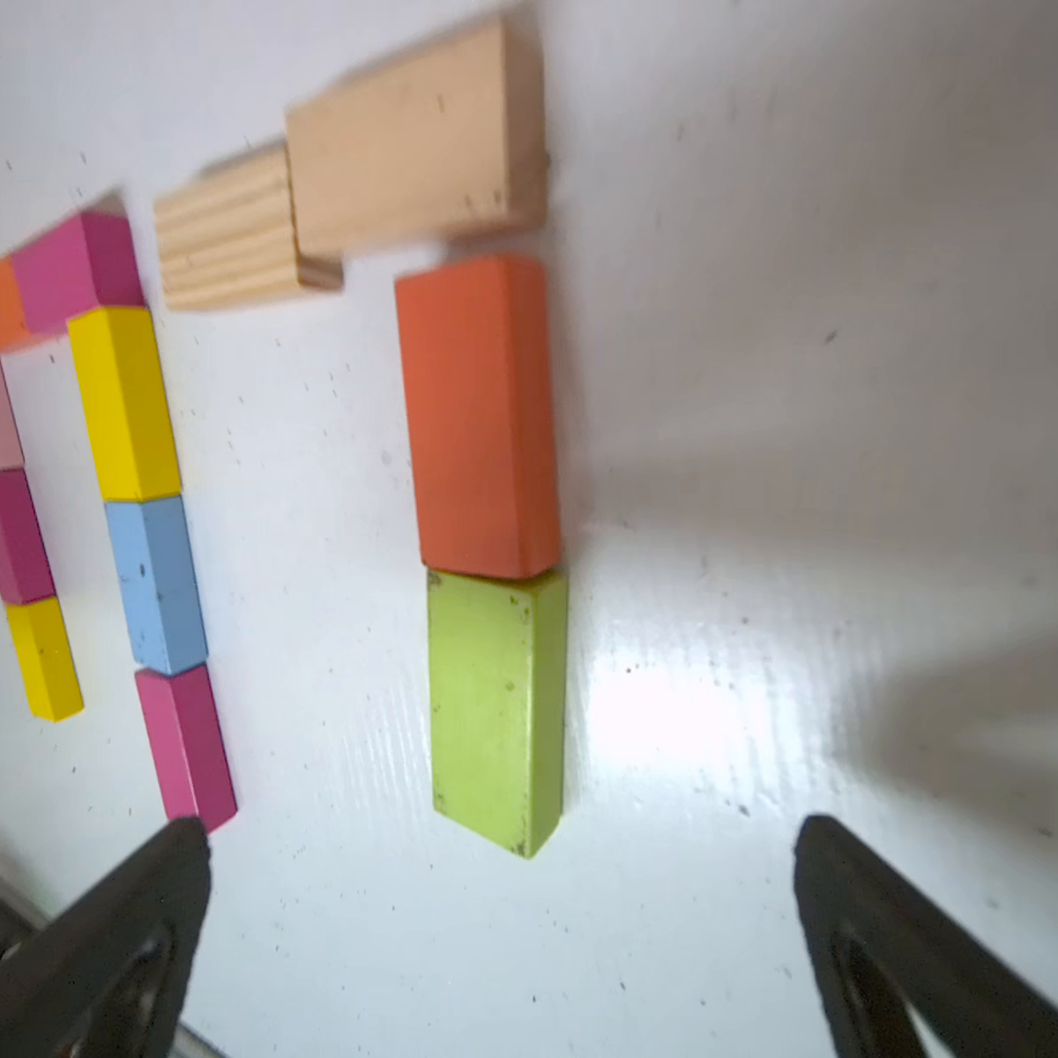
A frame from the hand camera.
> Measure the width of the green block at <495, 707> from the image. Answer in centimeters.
3.3
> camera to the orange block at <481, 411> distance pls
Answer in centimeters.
12.1
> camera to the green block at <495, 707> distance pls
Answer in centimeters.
13.4
